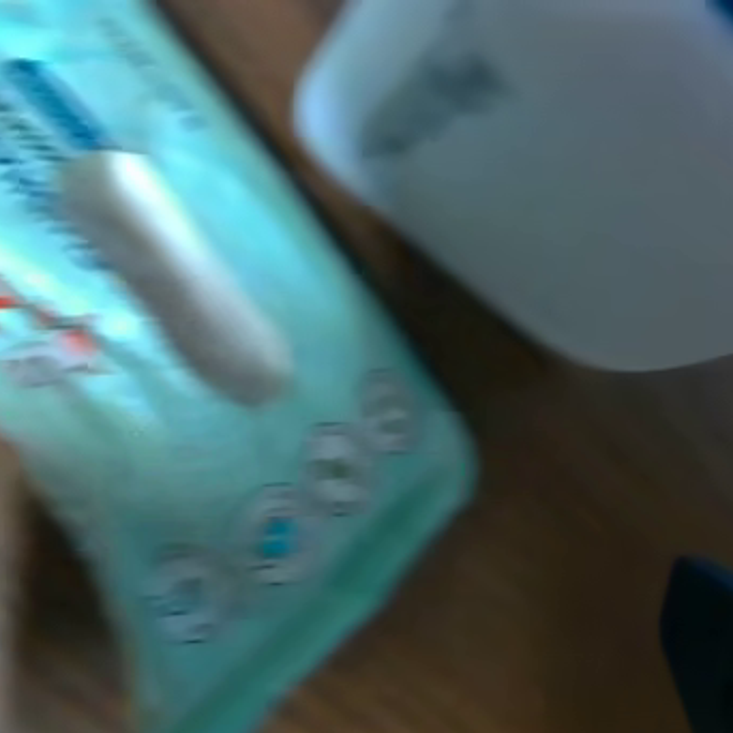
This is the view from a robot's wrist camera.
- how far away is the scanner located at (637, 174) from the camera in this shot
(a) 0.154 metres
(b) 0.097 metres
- b
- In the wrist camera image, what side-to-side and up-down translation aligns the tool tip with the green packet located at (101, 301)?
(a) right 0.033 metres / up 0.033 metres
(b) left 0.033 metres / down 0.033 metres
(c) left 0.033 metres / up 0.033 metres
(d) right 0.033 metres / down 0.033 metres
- c
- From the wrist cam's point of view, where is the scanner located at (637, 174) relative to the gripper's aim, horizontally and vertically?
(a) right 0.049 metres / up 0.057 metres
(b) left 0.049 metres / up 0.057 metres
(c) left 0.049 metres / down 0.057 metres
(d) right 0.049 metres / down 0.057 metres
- a
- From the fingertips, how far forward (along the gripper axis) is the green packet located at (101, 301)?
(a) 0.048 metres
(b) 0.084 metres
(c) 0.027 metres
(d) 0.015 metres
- a
